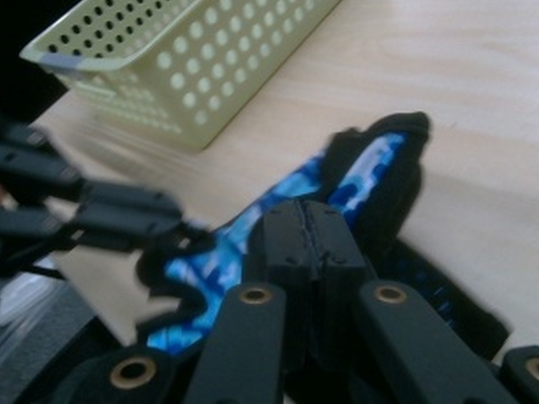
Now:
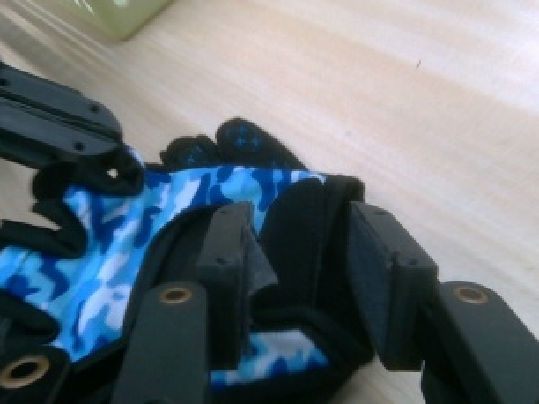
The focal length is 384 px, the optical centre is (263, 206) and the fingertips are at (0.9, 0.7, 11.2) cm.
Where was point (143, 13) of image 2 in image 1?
[218, 126]
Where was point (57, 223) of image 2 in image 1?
[175, 296]
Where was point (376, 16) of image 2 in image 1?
[407, 95]
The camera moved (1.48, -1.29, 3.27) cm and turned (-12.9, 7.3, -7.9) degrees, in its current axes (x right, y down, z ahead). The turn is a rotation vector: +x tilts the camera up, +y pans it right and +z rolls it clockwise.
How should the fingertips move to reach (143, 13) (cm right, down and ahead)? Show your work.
Same point in image 1: (218, 126)
Lens distortion: small
With the camera's turn undone = (218, 126) rotated by (12.9, -7.3, 7.9) degrees = (181, 17)
Shift in x = 181 − 143 = 38 px
Pixels from centre = 181 − 263 = -82 px
Depth = (focal length × move right − pixels from centre × move ahead) ÷ shift = (384 × 1.48 − (-82) × 3.27) ÷ 38 = (568.32 − (-268.14)) ÷ 38 = 836.46 ÷ 38 = 22.0 cm
Right of the camera = (x − centre x) × depth ÷ focal length = (143 − 263) × 22.0 ÷ 384 = -6.9 cm
Down from the camera = (y − centre y) × depth ÷ focal length = (13 − 206) × 22.0 ÷ 384 = -11.1 cm
From the fingertips = (right, down, depth) − fingertips = (-6.9, -11.1, 22.0) − (0.9, 0.7, 11.2) = (-7.8, -11.8, 10.8) cm
Between the fingers? no
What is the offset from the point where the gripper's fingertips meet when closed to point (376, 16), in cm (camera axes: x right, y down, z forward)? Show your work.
Same point in image 1: (407, 95)
Lens distortion: small
With the camera's turn undone = (407, 95) rotated by (12.9, -7.3, 7.9) degrees = (384, 20)
Shift in x = 384 − 376 = 8 px, too small to triangulate
Depth ≈ 19.1 cm
Right of the camera = (x − centre x) × depth ÷ focal length = (376 − 263) × 19.1 ÷ 384 = 5.6 cm
Down from the camera = (y − centre y) × depth ÷ focal length = (16 − 206) × 19.1 ÷ 384 = -9.5 cm
From the fingertips = (right, down, depth) − fingertips = (5.6, -9.5, 19.1) − (0.9, 0.7, 11.2) = (4.7, -10.2, 7.9) cm
Between the fingers? no
